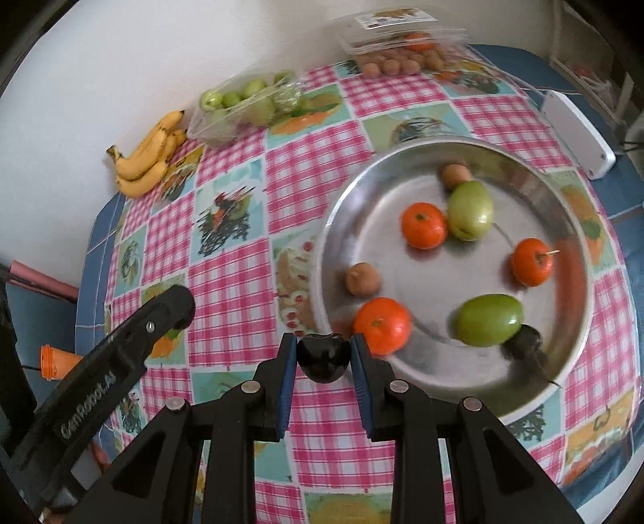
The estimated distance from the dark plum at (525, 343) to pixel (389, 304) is 4.4 in.
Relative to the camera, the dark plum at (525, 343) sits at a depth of 5.0 in.
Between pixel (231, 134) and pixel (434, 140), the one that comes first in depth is pixel (434, 140).
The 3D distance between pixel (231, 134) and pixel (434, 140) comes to 10.9 in.
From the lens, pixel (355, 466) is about 6.3 in away.
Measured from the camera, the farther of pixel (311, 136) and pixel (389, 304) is pixel (311, 136).
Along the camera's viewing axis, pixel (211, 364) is 9.2 in out.
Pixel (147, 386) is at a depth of 10.4 in.
